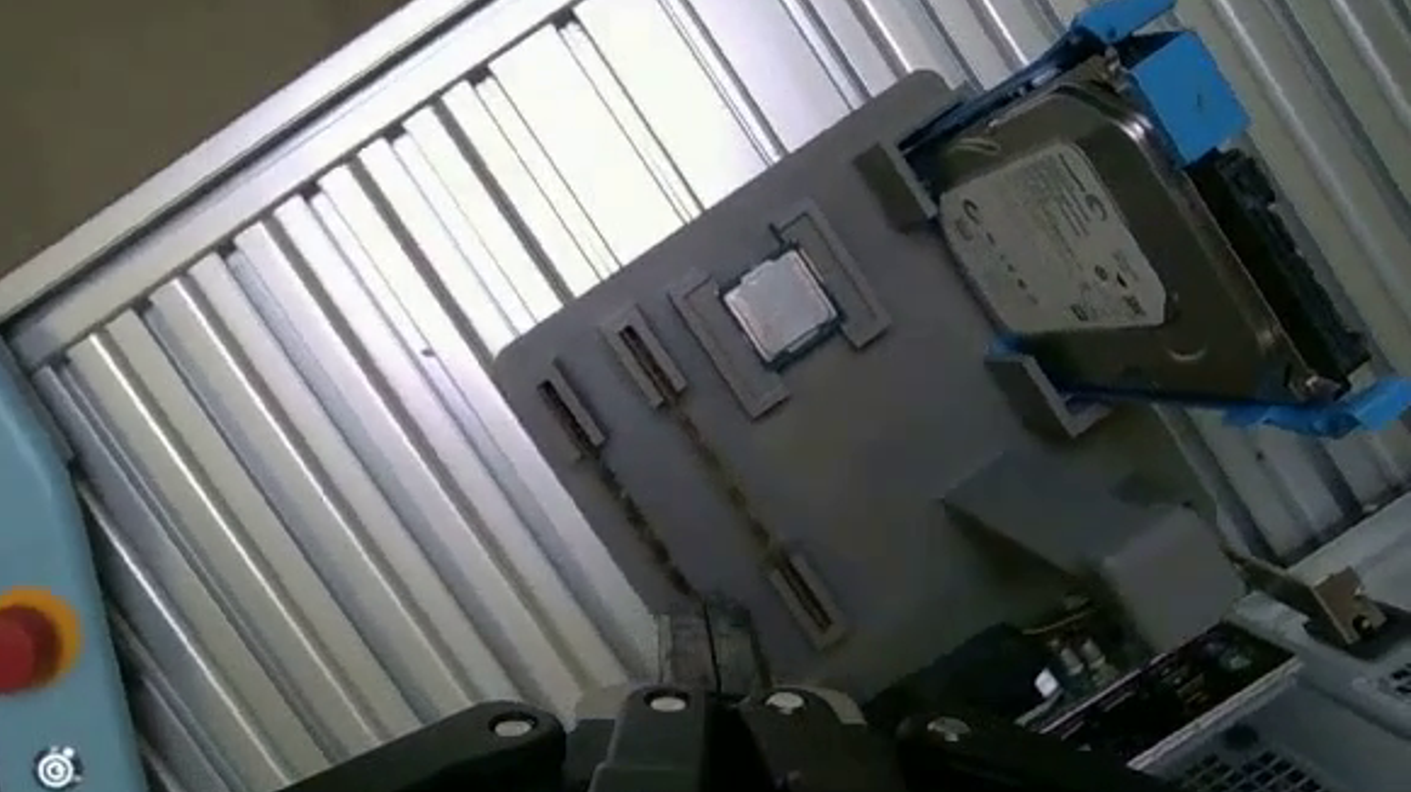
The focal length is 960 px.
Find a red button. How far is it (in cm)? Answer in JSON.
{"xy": [6, 652], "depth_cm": 32.7}
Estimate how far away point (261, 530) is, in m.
0.379
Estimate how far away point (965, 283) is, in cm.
36.9
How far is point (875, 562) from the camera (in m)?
0.374
